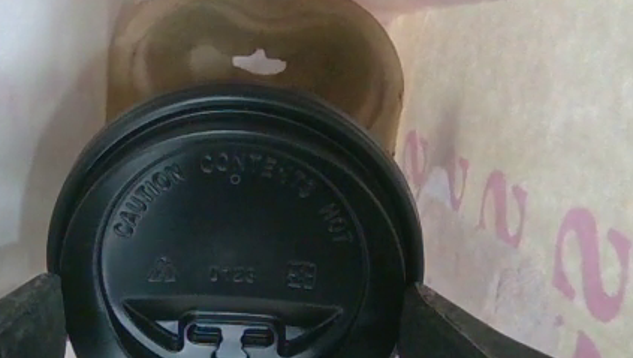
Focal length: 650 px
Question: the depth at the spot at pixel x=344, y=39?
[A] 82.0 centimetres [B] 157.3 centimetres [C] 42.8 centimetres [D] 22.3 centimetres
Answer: D

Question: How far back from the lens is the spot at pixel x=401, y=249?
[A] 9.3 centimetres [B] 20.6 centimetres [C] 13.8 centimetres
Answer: C

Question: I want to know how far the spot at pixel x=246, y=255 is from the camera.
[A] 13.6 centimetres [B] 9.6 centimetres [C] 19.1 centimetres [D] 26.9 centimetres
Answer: A

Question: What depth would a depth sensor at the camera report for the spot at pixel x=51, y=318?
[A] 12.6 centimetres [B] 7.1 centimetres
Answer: A

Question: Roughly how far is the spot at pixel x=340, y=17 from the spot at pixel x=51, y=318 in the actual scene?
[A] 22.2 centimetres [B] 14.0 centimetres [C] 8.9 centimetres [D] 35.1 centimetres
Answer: B

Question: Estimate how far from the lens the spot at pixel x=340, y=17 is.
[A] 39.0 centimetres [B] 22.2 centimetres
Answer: B

